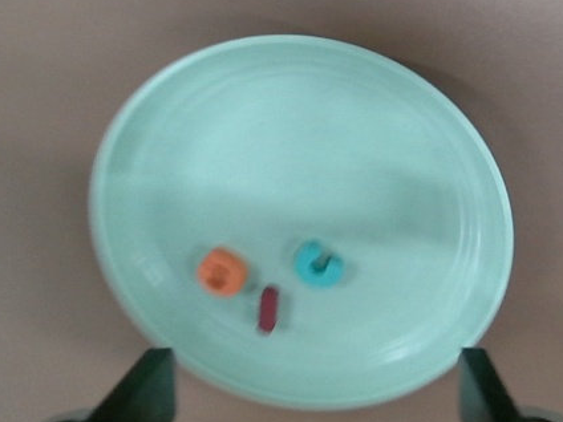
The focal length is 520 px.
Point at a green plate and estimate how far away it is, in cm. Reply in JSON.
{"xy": [307, 162], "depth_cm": 24.5}
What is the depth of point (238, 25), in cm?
23.0
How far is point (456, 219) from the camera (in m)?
0.244
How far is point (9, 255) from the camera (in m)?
0.289
